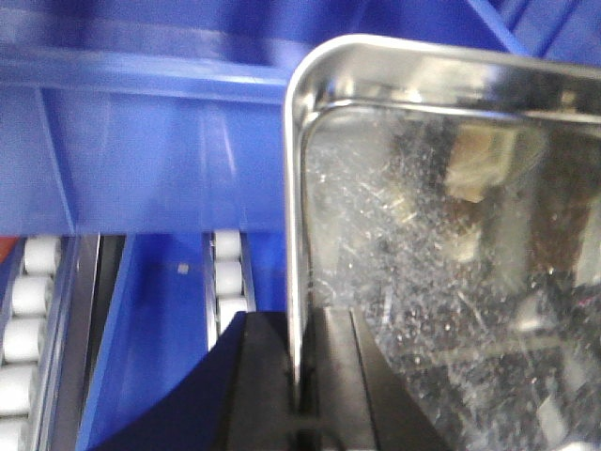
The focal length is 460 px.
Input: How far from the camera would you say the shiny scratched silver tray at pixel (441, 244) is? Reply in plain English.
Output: The depth is 0.158 m.
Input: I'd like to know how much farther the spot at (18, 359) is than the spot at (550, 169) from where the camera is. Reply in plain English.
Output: Close to 0.148 m.
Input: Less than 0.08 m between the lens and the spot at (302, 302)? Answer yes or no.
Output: No
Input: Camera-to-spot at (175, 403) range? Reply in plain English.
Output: It's 0.072 m away.
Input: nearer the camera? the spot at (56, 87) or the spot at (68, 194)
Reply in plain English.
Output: The spot at (56, 87), it seems.
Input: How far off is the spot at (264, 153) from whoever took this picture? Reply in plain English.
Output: 0.337 m or so.
